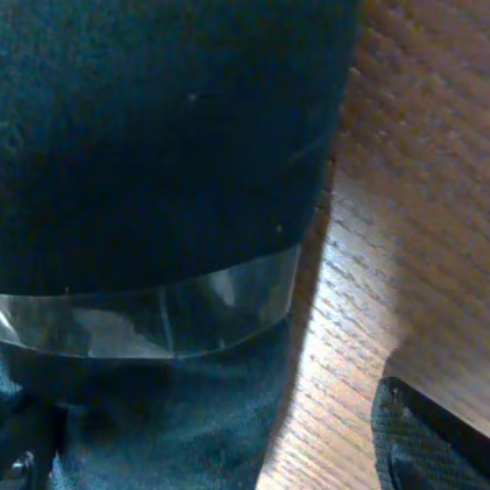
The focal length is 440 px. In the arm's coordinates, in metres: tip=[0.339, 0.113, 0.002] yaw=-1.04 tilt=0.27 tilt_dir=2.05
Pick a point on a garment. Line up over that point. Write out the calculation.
Garment: at (36, 147)
Going straight down, the gripper lands at: (200, 402)
Error right in the image ≈ -0.025 m
Error up in the image ≈ 0.055 m
Image right, in the arm's axes = (cos(yaw), sin(yaw)) = (cos(-1.04), sin(-1.04)) = (0.506, -0.862)
Image up, in the arm's axes = (-sin(yaw), cos(yaw)) = (0.862, 0.506)
Move = error right × image right + error up × image up = -0.025 × (0.506, -0.862) + 0.055 × (0.862, 0.506) = (0.035, 0.049) m
Target = tip + move = (0.339, 0.113) + (0.035, 0.049) = (0.374, 0.162) m
Distance to move = √(0.035² + 0.049²) = 0.060 m
Lined up before the move (within 0.02 m)? 0.060 ≥ 0.02, so no
